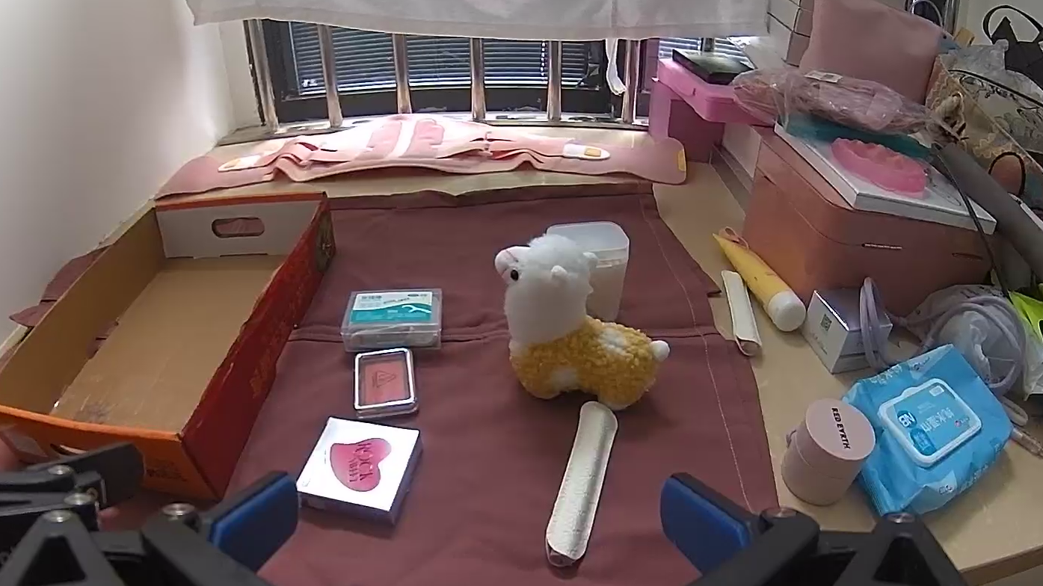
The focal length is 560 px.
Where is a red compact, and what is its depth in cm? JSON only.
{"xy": [385, 381], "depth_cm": 42.3}
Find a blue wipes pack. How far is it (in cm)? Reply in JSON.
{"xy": [931, 426], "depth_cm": 32.7}
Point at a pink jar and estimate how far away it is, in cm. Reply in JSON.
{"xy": [830, 452], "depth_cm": 30.0}
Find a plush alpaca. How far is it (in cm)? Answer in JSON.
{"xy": [572, 329], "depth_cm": 37.8}
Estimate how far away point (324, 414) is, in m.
0.403
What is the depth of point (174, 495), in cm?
33.9
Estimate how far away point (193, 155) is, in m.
0.913
